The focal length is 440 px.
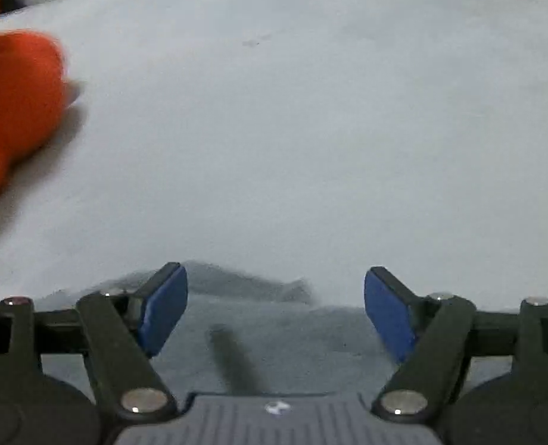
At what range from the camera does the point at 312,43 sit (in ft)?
1.37

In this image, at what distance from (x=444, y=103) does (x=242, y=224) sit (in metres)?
0.17

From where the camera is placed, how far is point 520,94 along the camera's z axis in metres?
0.28

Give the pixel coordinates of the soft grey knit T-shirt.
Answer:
(246,329)

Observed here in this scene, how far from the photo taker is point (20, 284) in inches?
9.42

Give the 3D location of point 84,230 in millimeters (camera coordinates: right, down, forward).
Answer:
(-121, 8, 267)

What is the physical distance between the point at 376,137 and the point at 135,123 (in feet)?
0.67

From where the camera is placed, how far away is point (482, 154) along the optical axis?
24.4 centimetres

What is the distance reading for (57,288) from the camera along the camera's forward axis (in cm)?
23.3

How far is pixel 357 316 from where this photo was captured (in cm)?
18.0

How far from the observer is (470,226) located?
0.680ft

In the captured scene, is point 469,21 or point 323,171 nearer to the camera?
point 323,171

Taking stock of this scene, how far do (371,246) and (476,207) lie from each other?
6.1cm

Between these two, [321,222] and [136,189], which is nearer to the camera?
[321,222]

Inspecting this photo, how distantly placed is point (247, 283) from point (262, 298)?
0.01 metres

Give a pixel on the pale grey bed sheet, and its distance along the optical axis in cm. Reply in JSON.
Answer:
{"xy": [359, 128], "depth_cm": 28.9}

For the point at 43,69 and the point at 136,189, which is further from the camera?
the point at 43,69

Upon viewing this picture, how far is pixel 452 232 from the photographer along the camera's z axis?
208 millimetres

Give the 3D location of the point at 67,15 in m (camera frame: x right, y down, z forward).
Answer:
(-0.459, -0.443, 0.821)
